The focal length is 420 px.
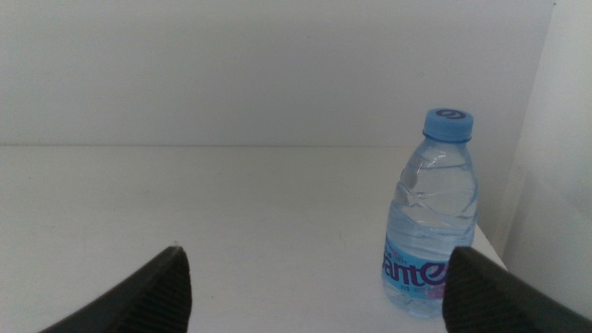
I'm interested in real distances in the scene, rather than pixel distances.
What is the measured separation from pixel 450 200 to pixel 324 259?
151mm

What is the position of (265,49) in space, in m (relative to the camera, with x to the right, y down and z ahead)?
(-0.044, -0.161, 0.579)

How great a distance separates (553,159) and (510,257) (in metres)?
0.182

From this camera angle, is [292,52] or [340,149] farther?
[340,149]

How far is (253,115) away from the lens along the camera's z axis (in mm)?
623

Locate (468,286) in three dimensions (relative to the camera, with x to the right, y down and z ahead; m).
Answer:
(0.042, 0.030, 0.103)

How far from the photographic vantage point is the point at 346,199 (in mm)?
500

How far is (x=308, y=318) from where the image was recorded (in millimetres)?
333

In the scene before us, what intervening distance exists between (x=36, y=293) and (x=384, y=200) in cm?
36.1

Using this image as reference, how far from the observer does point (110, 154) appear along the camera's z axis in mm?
615

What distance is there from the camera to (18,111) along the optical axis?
628mm

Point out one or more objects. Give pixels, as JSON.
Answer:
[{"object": "upright water bottle", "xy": [430, 217]}]

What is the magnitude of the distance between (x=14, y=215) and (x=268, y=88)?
34.8 cm

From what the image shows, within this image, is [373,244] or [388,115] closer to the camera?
[373,244]

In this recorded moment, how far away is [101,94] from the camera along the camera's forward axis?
2.013 ft

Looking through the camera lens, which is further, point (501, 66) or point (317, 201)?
point (501, 66)

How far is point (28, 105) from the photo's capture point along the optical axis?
0.623m

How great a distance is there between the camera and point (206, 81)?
0.602m
